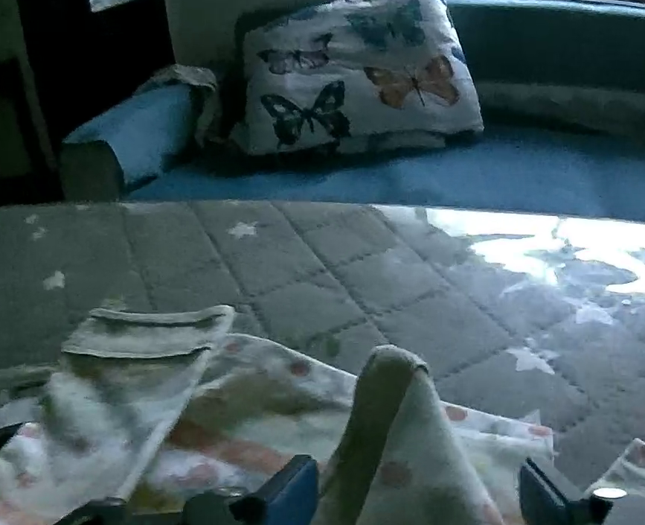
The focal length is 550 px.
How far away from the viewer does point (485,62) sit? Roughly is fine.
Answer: It's roughly 1.5 m from the lens.
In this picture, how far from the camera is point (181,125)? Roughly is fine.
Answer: Looks like 1.5 m.
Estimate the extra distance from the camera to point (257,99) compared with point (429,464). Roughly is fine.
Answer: The gap is 1.3 m.
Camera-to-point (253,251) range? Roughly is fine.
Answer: I'd estimate 0.4 m.
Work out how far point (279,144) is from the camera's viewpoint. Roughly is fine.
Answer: About 1.4 m from the camera.
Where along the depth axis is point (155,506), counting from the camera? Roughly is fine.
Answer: Maybe 0.2 m.
